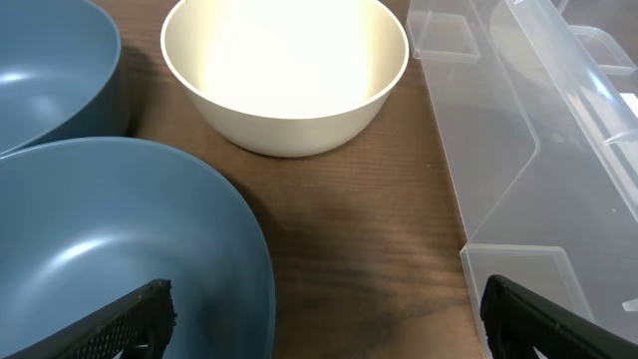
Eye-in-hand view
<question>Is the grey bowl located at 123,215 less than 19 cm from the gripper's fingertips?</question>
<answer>yep</answer>
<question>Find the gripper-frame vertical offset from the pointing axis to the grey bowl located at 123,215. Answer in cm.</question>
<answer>down 3.2 cm</answer>
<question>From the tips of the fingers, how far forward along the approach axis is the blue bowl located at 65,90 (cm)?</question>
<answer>19.3 cm</answer>
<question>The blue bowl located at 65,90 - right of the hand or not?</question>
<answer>nope</answer>
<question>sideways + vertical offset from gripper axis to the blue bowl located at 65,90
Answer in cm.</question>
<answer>left 20.7 cm and up 2.4 cm</answer>
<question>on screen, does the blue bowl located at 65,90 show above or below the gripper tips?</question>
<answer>above</answer>
